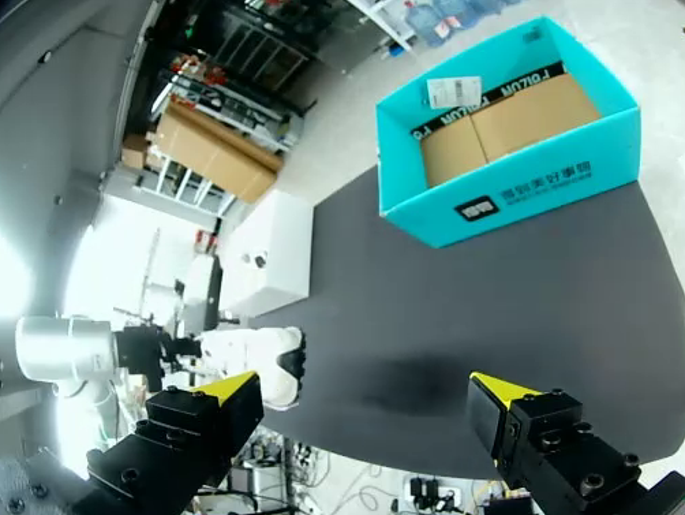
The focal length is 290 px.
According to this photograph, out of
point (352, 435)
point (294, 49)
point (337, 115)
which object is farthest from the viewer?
point (294, 49)

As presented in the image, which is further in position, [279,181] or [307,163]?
[279,181]

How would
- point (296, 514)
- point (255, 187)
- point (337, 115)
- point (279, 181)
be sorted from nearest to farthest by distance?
1. point (296, 514)
2. point (337, 115)
3. point (279, 181)
4. point (255, 187)

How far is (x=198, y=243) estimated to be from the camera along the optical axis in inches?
187.16

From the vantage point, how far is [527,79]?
409mm

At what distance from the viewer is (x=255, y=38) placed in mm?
3903

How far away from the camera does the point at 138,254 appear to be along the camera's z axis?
12.719 feet

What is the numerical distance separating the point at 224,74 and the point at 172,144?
1.09 metres

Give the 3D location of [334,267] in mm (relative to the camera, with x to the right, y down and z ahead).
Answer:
(-19, 24, 745)

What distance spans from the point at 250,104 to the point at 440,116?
3.40m

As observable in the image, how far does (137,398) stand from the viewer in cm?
295.9

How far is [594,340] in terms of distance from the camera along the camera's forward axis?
0.27 m

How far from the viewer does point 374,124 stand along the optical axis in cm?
222.8

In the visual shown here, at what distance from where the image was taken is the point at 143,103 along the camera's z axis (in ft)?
11.54

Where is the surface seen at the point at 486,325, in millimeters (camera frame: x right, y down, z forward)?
(224, 105, 402)

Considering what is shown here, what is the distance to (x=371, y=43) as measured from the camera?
9.322 ft

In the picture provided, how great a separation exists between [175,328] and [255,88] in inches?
120.11

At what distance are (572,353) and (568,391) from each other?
2.14 inches

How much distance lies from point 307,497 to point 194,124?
152.74 inches

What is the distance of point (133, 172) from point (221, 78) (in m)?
2.80

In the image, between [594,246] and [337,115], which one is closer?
[594,246]

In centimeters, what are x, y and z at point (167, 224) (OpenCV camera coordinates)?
(-311.9, -61.6, 443.8)
